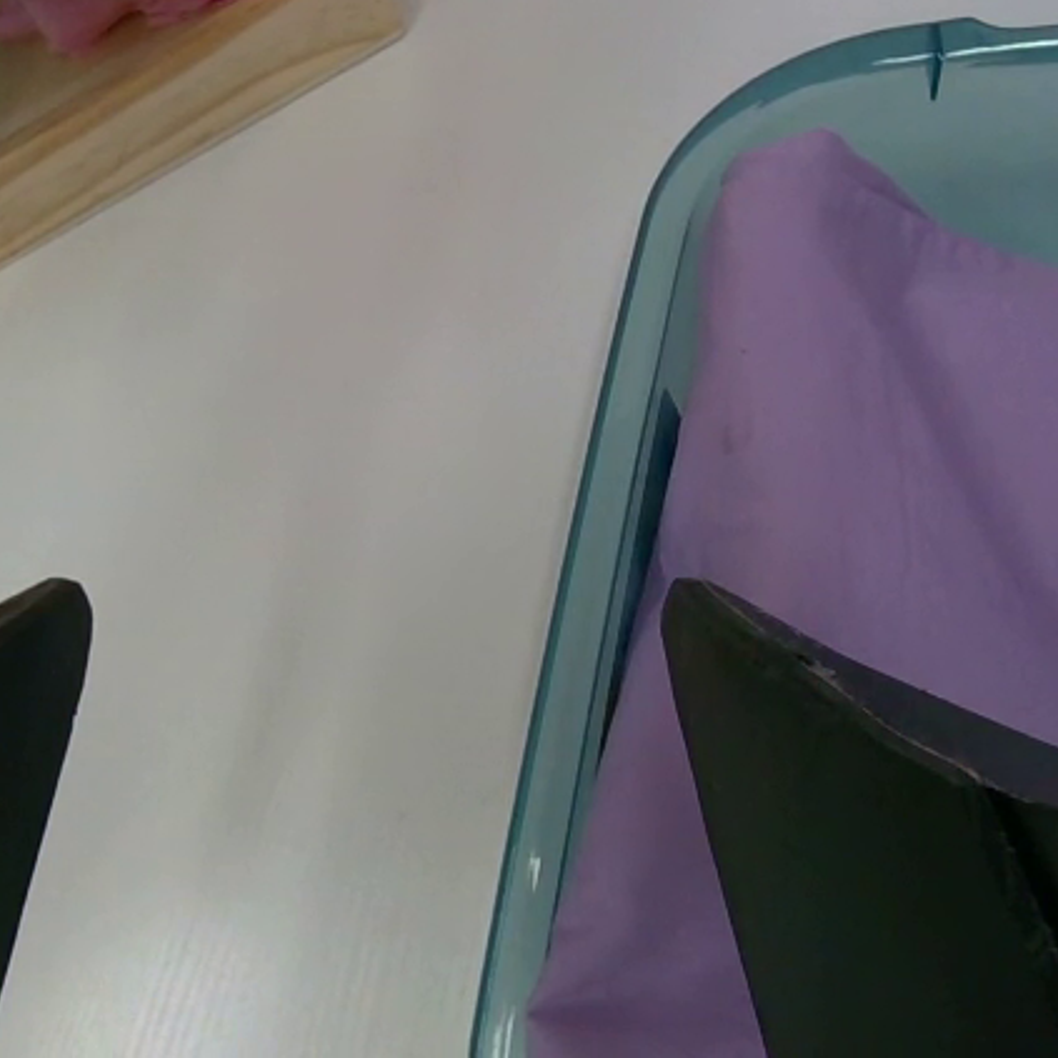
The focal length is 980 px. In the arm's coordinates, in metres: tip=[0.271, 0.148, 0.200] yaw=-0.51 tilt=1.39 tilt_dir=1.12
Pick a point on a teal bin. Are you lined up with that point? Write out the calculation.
Teal bin: at (599, 609)
Going straight down, the gripper lands at: (516, 753)
Offset right in the image ≈ 0.024 m
Offset up in the image ≈ 0.034 m
Image right, in the arm's axes = (cos(yaw), sin(yaw)) = (cos(-0.51), sin(-0.51)) = (0.873, -0.488)
Image up, in the arm's axes = (-sin(yaw), cos(yaw)) = (0.488, 0.873)
Move = offset right · image right + offset up · image up = 0.024 · (0.873, -0.488) + 0.034 · (0.488, 0.873) = (0.038, 0.018) m
Goal = tip + move = (0.271, 0.148) + (0.038, 0.018) = (0.309, 0.166) m
Length of the move = √(0.038² + 0.018²) = 0.042 m
Lined up (within 0.02 m)? 0.042 ≥ 0.02, so no
